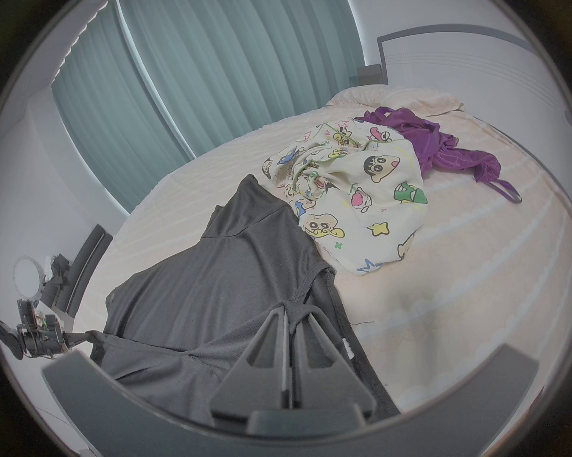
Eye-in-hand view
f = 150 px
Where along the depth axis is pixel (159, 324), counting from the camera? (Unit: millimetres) 185 mm.
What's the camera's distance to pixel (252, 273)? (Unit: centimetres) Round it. 20 cm.
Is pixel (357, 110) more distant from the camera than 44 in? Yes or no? No.
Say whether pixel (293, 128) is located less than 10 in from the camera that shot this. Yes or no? No.
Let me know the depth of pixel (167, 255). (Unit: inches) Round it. 12 in.
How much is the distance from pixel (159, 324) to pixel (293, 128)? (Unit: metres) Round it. 0.82 m.
